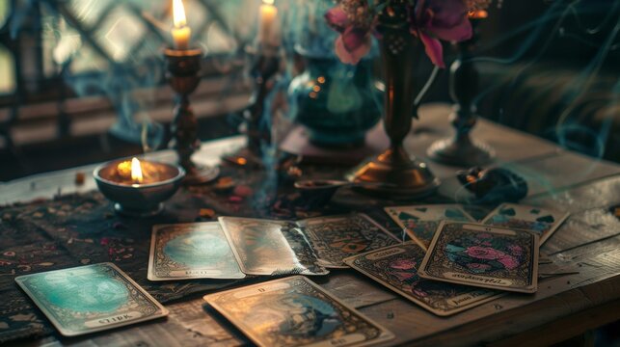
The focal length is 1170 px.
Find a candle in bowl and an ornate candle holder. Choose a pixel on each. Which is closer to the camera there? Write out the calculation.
Candle in bowl: at (138, 185), depth ≈ 105.0 cm
Ornate candle holder: at (463, 112), depth ≈ 128.4 cm
Depths: 105.0 < 128.4
Closer: candle in bowl
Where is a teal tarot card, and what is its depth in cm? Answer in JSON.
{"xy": [89, 298], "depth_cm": 91.0}
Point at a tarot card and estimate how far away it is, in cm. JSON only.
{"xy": [414, 286], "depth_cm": 94.1}
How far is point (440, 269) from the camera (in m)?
0.965
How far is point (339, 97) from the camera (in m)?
1.234
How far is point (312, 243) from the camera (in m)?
1.022
